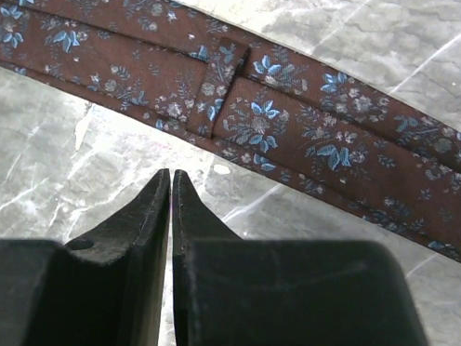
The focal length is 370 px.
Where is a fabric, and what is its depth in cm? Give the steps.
Position in the image: (103, 40)
Endpoints: (164, 131), (212, 17)
Size in pixels = √((212 − 164)² + (131 − 17)²) = 124 px
Real size ≈ 6.6 cm
Depth = focal length × real size ÷ size in pixels = 370 × 6.6 ÷ 124 = 19.7 cm
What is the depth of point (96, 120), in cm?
21.8
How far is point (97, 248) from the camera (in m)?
0.071
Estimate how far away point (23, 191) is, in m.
0.240
